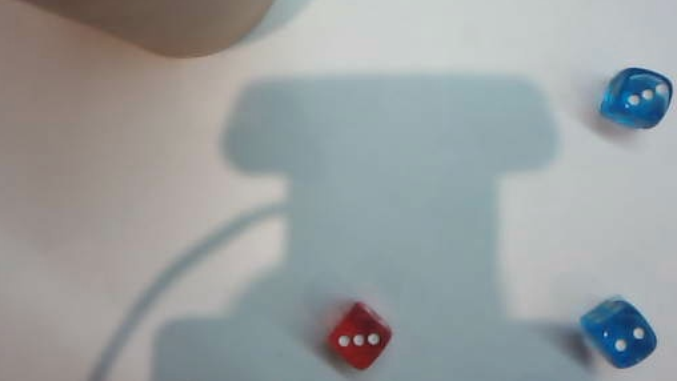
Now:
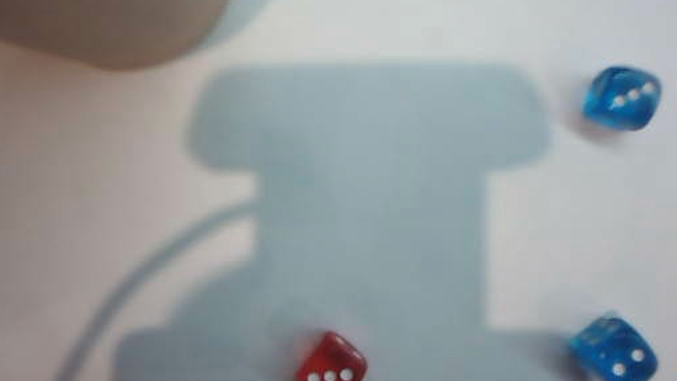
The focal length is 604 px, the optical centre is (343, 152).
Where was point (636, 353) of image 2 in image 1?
[637, 331]
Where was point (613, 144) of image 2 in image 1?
[626, 141]
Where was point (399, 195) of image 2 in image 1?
[424, 181]
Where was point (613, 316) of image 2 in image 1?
[618, 299]
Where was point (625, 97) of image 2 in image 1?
[639, 97]
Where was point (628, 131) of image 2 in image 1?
[641, 129]
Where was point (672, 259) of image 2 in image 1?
[675, 249]
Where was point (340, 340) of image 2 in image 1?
[368, 309]
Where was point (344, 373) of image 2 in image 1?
[371, 337]
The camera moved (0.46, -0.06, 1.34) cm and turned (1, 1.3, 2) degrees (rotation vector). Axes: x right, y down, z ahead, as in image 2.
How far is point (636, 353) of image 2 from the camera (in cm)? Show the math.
Same point in image 1: (637, 331)
Lens distortion: small
Without the rotation = (637, 331) rotated by (-1, -1.3, -2) degrees = (628, 330)
Disparity in y = 330 − 353 = -23 px
Pixels from centre = 330 − 152 = 178 px
Depth = (focal length × move down − pixels from centre × move ahead) ÷ disparity = (604 × (-0.06) − 178 × 1.34) ÷ (-23) = (-36.24 − 238.52) ÷ (-23) = -274.76 ÷ (-23) = 11.9 cm
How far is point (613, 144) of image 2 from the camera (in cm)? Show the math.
Same point in image 1: (626, 141)
Lens distortion: small
Without the rotation = (626, 141) rotated by (-1, -1.3, -2) degrees = (609, 142)
Disparity in x = 609 − 613 = -4 px, too small to triangulate
Estimated depth ≈ 14.6 cm
